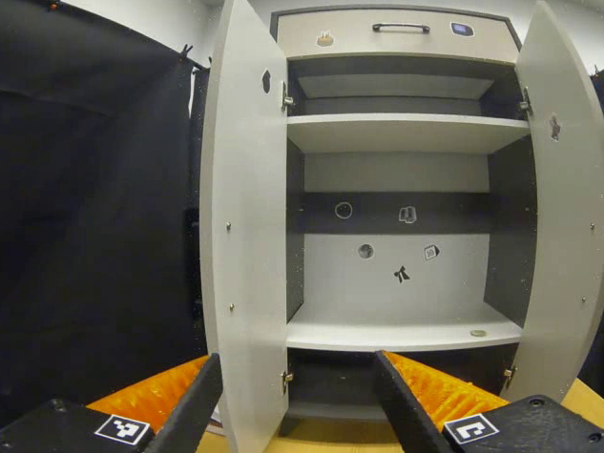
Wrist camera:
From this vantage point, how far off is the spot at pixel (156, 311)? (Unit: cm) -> Roughly 91.1 cm.
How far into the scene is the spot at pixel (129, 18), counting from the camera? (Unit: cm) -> Roughly 93.6 cm.
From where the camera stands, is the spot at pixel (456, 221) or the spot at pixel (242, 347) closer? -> The spot at pixel (242, 347).
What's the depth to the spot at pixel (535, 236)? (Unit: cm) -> Roughly 42.9 cm.
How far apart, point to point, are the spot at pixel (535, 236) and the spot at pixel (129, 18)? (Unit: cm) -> Roughly 175.2 cm.
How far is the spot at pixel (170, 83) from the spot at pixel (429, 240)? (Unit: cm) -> Roughly 105.1 cm.
